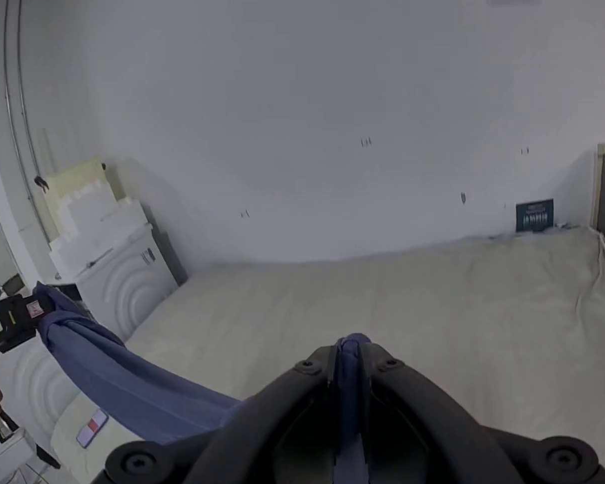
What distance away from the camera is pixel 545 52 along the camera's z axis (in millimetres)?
593

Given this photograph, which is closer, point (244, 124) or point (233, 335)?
point (233, 335)

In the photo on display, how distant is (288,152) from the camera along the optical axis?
1.139 m

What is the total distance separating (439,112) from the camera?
0.864 metres

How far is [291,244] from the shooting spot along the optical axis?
1349 millimetres

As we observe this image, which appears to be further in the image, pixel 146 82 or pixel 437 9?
pixel 146 82

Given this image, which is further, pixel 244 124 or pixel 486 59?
pixel 244 124

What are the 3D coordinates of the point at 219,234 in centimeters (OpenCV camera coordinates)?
(-44.2, -3.3, 148.3)

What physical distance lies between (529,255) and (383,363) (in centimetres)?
100.5

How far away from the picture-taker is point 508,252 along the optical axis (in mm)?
832

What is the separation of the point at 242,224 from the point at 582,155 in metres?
1.566

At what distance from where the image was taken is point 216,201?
4.541 feet

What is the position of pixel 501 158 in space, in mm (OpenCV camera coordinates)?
(735, -310, 854)

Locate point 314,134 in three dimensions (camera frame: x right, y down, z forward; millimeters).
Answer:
(36, -419, 1067)

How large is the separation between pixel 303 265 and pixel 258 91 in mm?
775

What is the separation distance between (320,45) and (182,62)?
66.7 cm

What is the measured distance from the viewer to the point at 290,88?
3.299 ft

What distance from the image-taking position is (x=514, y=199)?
2.953 ft

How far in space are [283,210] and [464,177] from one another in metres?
0.780

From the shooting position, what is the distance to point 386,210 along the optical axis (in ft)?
3.661

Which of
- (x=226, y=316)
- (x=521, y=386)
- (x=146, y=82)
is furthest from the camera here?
(x=146, y=82)

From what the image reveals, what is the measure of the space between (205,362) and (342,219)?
0.773m

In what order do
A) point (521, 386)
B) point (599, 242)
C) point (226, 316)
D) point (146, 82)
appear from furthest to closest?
point (146, 82)
point (226, 316)
point (599, 242)
point (521, 386)
